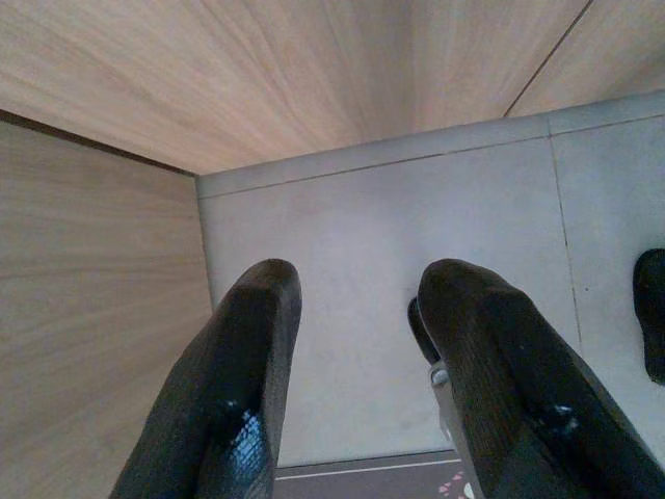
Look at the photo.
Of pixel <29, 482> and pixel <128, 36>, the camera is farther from pixel <29, 482>.
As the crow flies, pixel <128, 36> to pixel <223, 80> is 3.7 in.
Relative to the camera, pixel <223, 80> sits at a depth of 14.0 in.
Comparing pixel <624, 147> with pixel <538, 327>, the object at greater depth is pixel <624, 147>.
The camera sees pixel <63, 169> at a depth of 17.5 in.
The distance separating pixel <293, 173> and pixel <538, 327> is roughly 26.5 in.
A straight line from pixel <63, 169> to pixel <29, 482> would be 12.0 in long.
